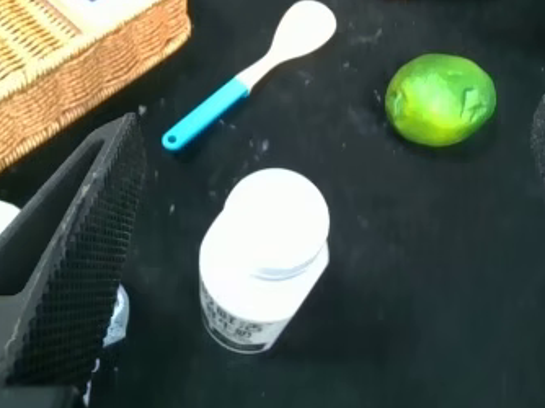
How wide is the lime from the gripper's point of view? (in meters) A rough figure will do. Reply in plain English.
0.07m
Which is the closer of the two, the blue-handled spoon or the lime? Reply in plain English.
The lime is closer to the camera.
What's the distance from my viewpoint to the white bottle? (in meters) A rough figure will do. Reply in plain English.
About 0.19m.
